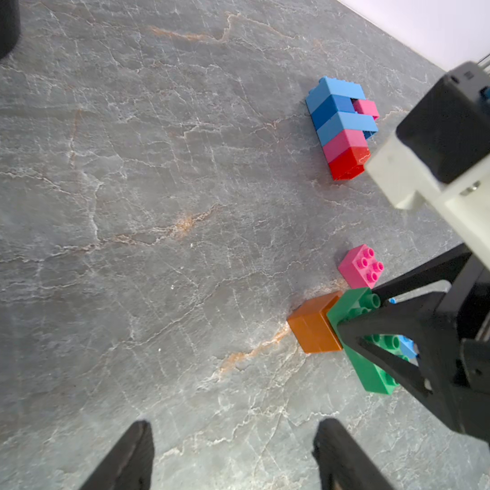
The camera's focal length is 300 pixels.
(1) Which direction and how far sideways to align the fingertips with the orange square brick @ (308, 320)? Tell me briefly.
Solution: Something like 6.0 cm right.
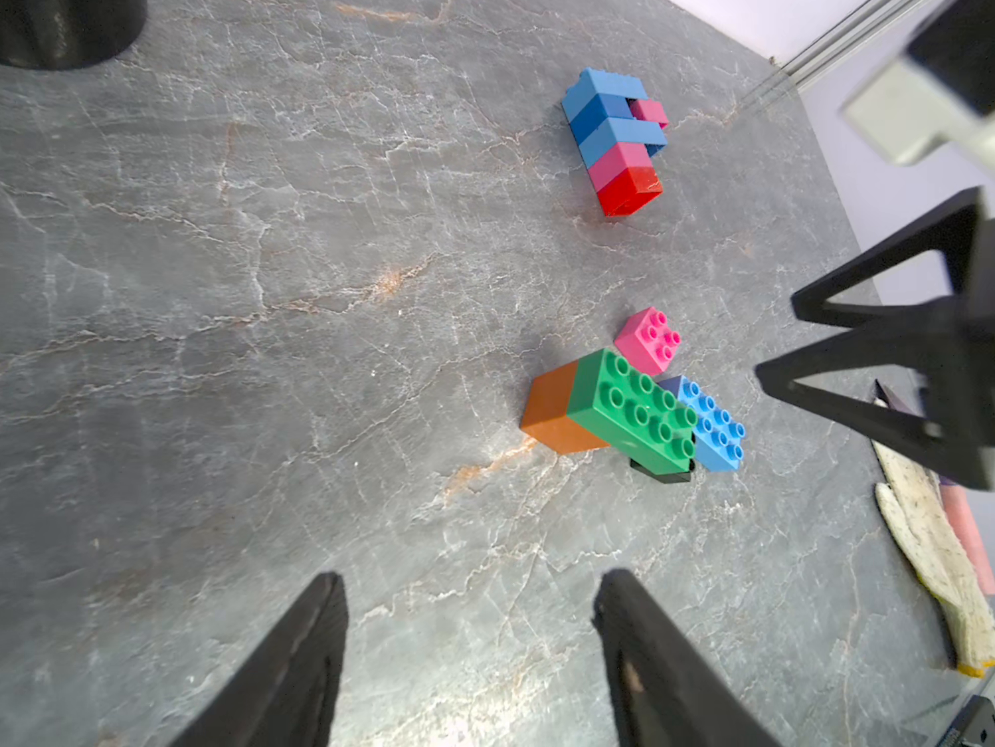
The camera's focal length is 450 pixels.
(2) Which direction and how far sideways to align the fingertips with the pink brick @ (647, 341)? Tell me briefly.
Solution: Something like 11.9 cm right.
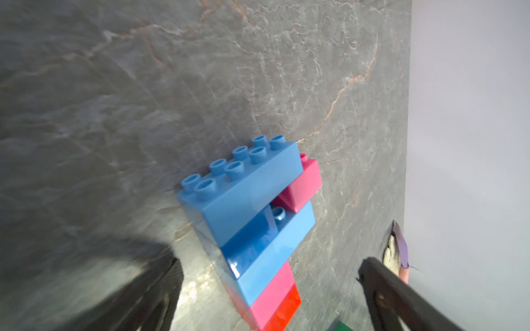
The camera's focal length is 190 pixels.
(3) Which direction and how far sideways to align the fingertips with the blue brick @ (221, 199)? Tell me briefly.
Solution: Something like 2.0 cm left.
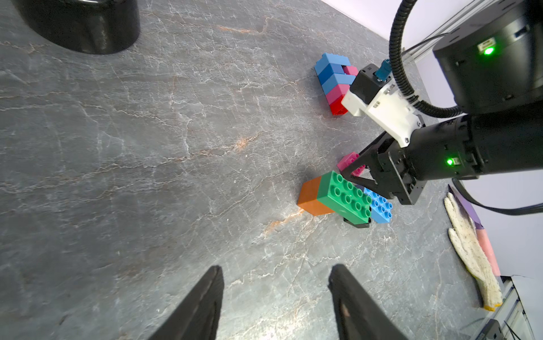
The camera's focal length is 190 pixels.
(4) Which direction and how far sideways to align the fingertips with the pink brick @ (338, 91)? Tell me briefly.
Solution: Something like 11.1 cm right.
